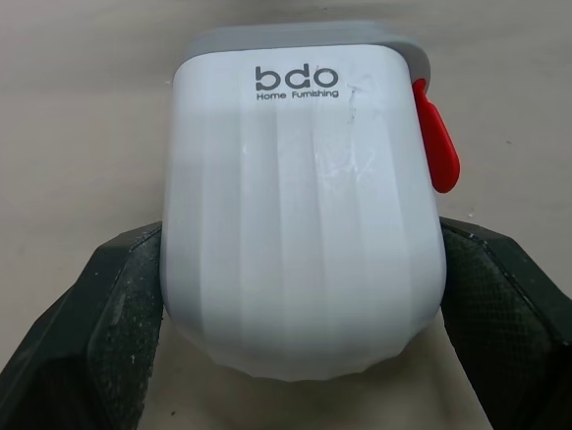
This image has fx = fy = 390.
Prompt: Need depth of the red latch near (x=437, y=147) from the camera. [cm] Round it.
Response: 10 centimetres, roughly.

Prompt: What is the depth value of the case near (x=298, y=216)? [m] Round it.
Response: It's about 0.08 metres away.

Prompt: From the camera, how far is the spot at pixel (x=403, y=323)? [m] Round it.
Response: Estimated at 0.07 metres.

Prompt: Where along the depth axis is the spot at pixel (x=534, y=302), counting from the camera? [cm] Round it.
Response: Roughly 6 centimetres from the viewpoint.

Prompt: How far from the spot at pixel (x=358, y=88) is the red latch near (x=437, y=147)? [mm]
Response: It's about 28 millimetres.

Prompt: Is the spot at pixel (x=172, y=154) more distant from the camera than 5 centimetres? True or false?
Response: True

